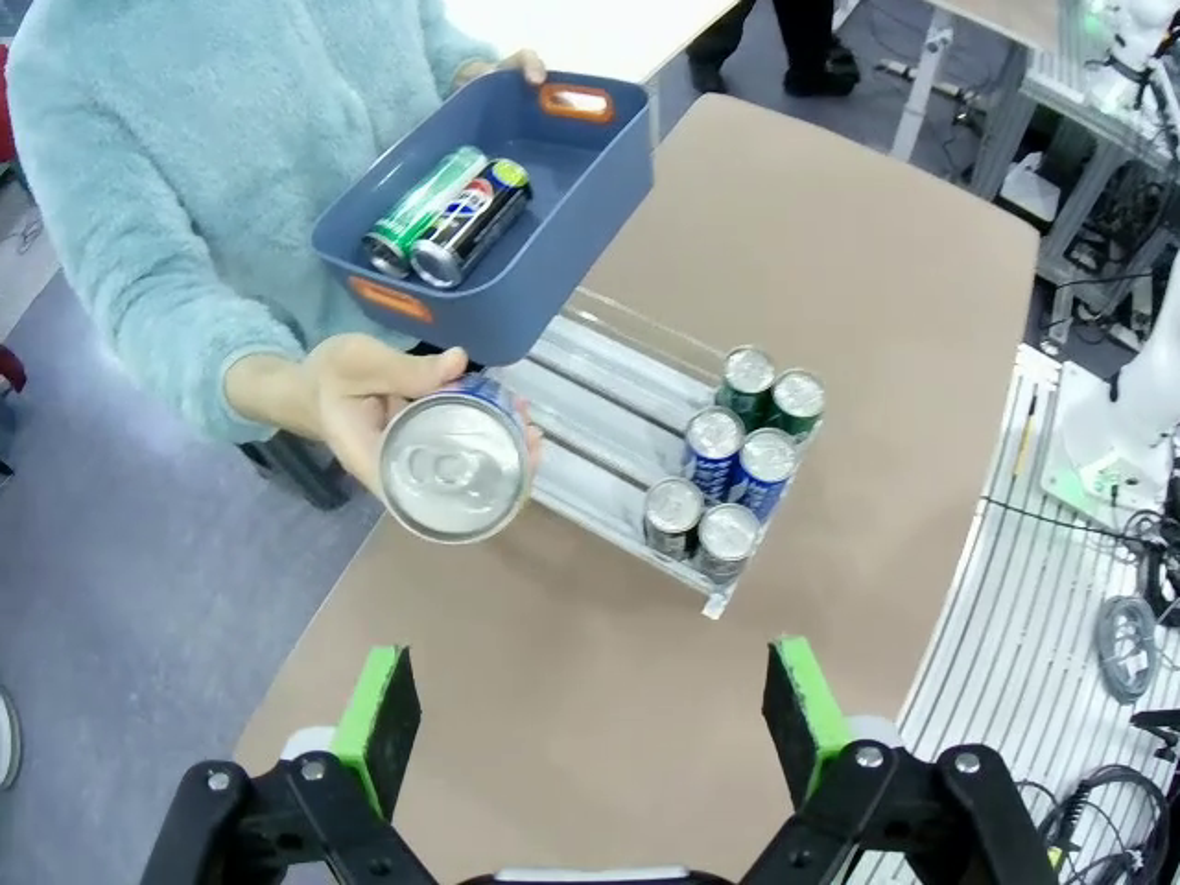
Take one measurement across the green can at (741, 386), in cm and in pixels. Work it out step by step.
Real size ≈ 4.7 cm
Endpoints: (721, 381), (769, 394)
Size in pixels = √((769 − 721)² + (394 − 381)²) = 50 px
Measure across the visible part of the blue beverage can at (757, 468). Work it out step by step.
Real size ≈ 4.9 cm
Endpoints: (738, 459), (788, 484)
Size in pixels = √((788 − 738)² + (484 − 459)²) = 56 px
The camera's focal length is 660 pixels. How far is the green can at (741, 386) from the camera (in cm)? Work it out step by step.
Depth = focal length × real size ÷ size in pixels = 660 × 4.7 ÷ 50 = 62.0 cm
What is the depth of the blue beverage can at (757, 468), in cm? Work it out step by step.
Depth = focal length × real size ÷ size in pixels = 660 × 4.9 ÷ 56 = 57.8 cm
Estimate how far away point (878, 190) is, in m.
0.88
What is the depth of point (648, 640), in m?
0.65
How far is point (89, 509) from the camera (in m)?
1.74
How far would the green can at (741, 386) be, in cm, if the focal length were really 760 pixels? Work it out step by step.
Depth = focal length × real size ÷ size in pixels = 760 × 4.7 ÷ 50 = 71.4 cm
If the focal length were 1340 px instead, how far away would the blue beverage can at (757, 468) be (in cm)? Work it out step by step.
Depth = focal length × real size ÷ size in pixels = 1340 × 4.9 ÷ 56 = 117.3 cm
